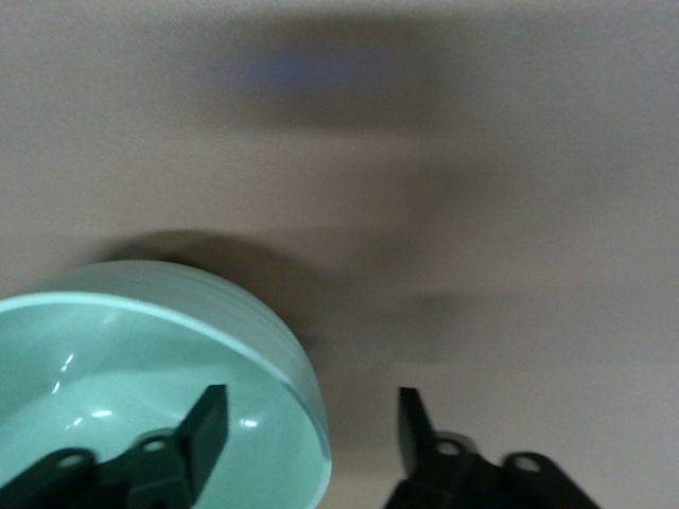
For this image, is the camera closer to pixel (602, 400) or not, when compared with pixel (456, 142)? No
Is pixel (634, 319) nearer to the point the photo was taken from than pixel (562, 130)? No
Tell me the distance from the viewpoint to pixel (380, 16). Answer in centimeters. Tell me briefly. It's about 12.0 cm away.
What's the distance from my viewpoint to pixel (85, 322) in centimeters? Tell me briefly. It's about 16.4 cm away.
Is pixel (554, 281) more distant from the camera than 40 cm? No
